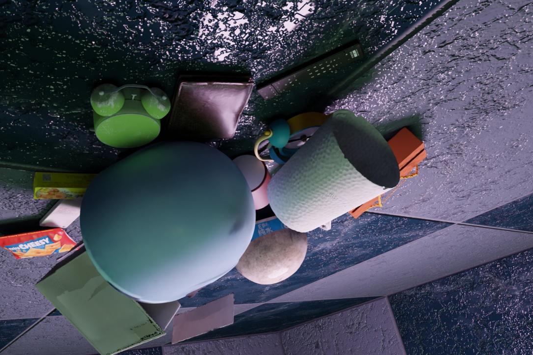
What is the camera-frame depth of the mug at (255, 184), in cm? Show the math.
Opposite edges: (244, 154), (267, 205)
Physical span across the view ≈ 9.6 cm
Apparent span = √((267 - 244)² + (205 - 154)²) = 56 px
Focal length ≈ 450 px
Distance from the camera = focal length · physical span / apparent span = 450 · 9.6 / 56 = 77.1 cm
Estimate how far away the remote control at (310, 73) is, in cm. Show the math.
Opposite edges: (259, 94), (361, 47)
Physical span across the view ≈ 14.4 cm
Apparent span = √((361 - 259)² + (94 - 47)²) = 112 px
Distance from the camera = focal length · physical span / apparent span = 450 · 14.4 / 112 = 57.9 cm
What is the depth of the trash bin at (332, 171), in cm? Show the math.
Opposite edges: (379, 131), (285, 225)
Physical span across the view ≈ 19.8 cm
Apparent span = √((379 - 285)² + (225 - 131)²) = 133 px
Distance from the camera = focal length · physical span / apparent span = 450 · 19.8 / 133 = 67.0 cm
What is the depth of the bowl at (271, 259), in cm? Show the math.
Opposite edges: (239, 259), (304, 259)
Physical span across the view ≈ 14.7 cm
Apparent span = 304 - 239 = 65 px
Distance from the camera = focal length · physical span / apparent span = 450 · 14.7 / 65 = 101.8 cm
